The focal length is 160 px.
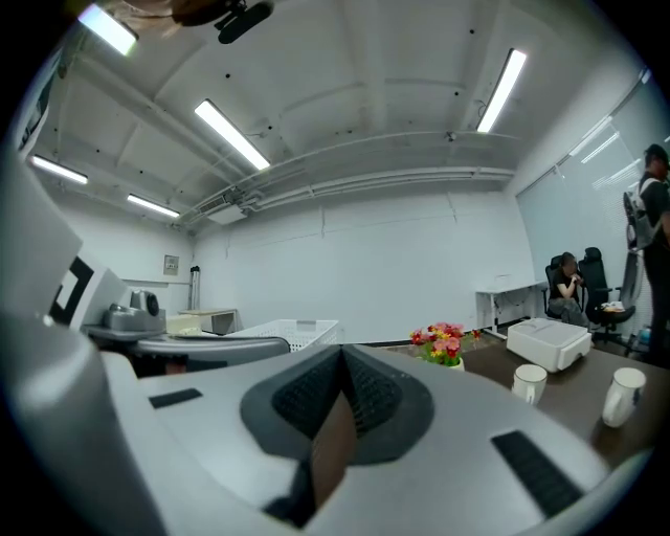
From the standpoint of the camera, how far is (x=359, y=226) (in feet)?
9.277

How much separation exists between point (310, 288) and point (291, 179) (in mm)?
2325

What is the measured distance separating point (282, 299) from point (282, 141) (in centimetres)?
296.5

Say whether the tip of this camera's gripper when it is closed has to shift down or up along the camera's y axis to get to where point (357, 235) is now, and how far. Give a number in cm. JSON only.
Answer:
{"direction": "up", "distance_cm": 62.5}

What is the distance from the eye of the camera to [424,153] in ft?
8.146

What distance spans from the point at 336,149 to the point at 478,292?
11.970 feet

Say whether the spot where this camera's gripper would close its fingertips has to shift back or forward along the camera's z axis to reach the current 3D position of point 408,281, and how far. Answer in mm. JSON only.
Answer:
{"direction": "forward", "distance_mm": 2407}

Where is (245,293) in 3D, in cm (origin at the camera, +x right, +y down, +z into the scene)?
(-218.1, 61.6, 322.3)

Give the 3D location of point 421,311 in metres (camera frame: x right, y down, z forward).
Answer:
(1.324, 0.749, 2.411)

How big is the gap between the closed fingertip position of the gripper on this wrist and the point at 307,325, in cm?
46.5

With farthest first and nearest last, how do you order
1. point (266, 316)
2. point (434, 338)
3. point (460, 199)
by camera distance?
point (266, 316)
point (460, 199)
point (434, 338)

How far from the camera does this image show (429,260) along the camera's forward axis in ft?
8.099

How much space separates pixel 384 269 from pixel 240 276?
318.6 cm

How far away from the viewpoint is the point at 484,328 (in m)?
2.072

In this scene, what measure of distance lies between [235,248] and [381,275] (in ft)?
11.418

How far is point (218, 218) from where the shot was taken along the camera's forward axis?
10.019 feet

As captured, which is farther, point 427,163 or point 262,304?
point 262,304

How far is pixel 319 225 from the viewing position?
3.014 metres

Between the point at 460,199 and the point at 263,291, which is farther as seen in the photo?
the point at 263,291

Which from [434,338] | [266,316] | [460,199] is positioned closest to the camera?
[434,338]

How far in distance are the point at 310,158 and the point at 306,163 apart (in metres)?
0.137

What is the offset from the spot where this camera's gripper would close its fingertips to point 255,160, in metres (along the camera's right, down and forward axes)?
(-1.153, -1.486, 1.635)

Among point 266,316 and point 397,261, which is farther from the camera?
point 266,316

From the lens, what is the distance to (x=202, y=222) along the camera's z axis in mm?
3775

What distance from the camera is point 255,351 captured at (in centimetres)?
8.7

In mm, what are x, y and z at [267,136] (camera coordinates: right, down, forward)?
(-1258, -2203, 2075)

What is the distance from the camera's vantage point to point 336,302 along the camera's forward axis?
2750mm
